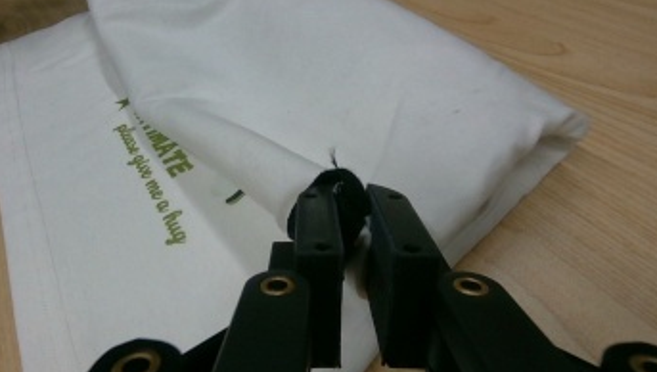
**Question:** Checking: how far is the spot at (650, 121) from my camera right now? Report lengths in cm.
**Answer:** Approximately 16.9 cm.

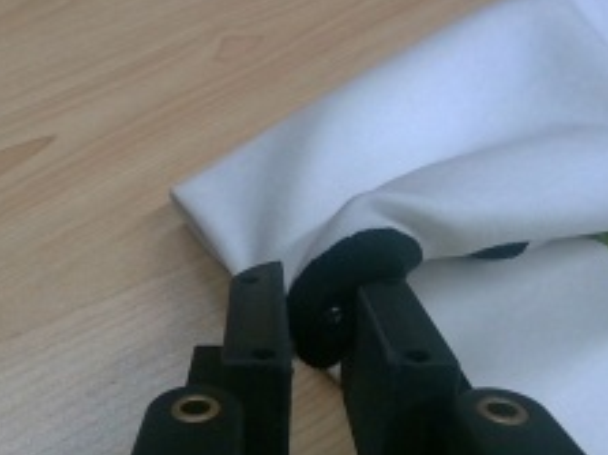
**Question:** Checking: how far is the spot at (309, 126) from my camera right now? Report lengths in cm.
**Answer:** Approximately 14.4 cm.

